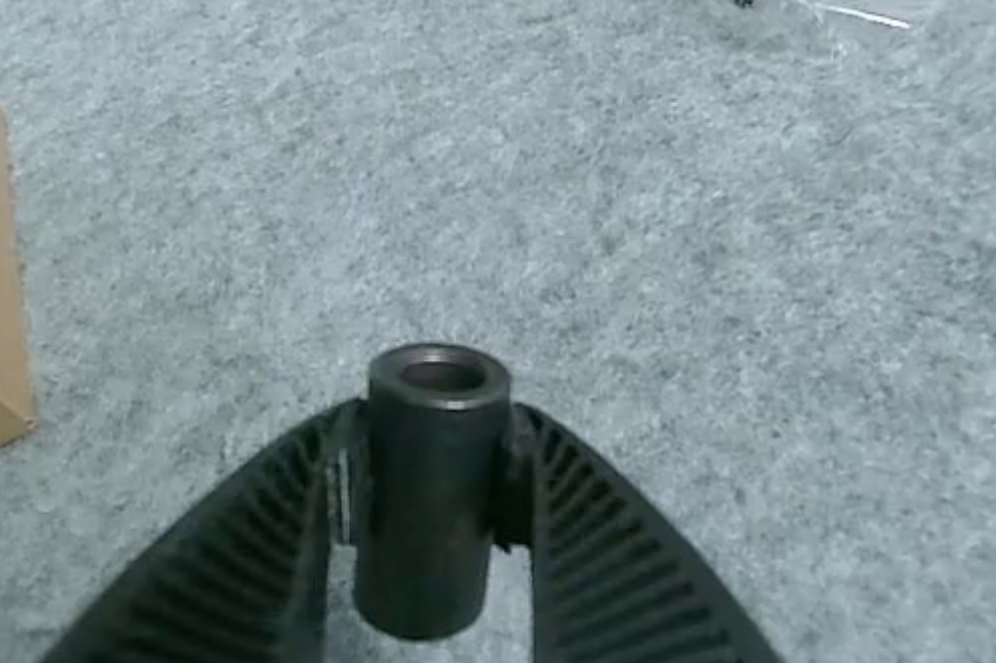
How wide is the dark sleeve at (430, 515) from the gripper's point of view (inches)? 0.8 inches
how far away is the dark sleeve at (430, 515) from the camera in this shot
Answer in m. 0.125 meters
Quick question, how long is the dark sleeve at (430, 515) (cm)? 4.2 centimeters
